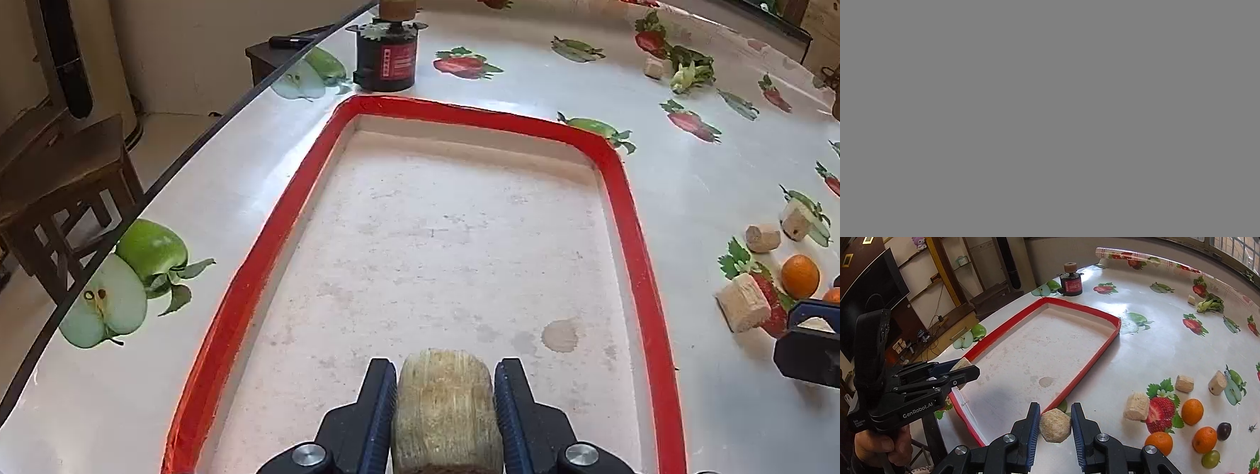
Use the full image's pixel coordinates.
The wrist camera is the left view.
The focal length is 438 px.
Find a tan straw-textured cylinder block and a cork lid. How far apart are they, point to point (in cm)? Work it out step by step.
Tan straw-textured cylinder block: at (446, 443), depth ≈ 9.4 cm
Cork lid: at (399, 6), depth ≈ 33.2 cm
Difference in the image plane ≈ 26.4 cm
Depth difference = 33.2 - 9.4 = 23.8 cm
Straight-line distance = √(difference in the image plane² + depth difference²) = √(26.4² + 23.8²) = 35.5 cm
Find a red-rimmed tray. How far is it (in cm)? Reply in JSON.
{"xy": [637, 248], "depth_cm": 24.1}
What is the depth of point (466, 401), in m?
0.103
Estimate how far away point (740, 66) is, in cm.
58.5
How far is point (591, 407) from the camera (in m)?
0.194
